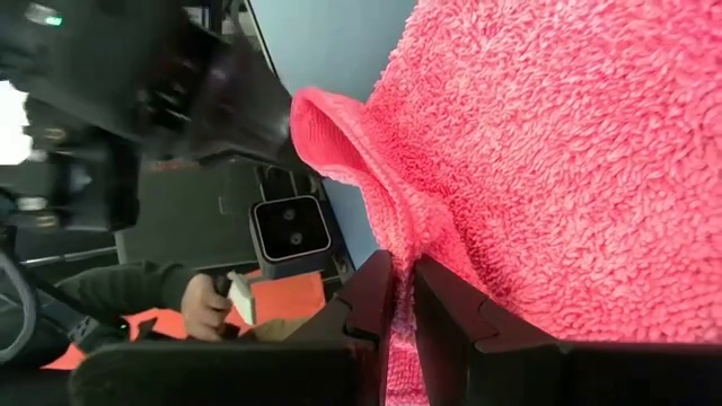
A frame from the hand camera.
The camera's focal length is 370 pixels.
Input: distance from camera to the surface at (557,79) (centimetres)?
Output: Estimated at 10.5 cm.
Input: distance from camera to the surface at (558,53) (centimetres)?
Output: Estimated at 10.4 cm.
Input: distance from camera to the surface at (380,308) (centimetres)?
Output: Estimated at 7.0 cm.
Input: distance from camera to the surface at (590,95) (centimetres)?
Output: Estimated at 9.9 cm.
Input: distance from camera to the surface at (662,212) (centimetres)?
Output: Estimated at 9.2 cm.
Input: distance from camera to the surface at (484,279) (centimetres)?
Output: Estimated at 11.8 cm.
